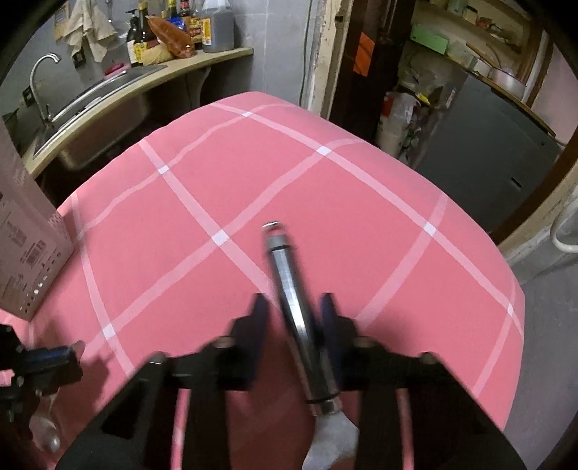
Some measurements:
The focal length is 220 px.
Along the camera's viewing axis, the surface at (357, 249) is 13.6 centimeters out.
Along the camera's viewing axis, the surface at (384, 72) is 88.0 centimeters out.
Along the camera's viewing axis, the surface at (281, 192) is 15.7 centimeters out.
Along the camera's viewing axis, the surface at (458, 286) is 12.0 centimeters out.
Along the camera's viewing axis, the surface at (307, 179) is 16.0 centimeters out.
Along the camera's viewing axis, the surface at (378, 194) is 15.3 centimeters out.
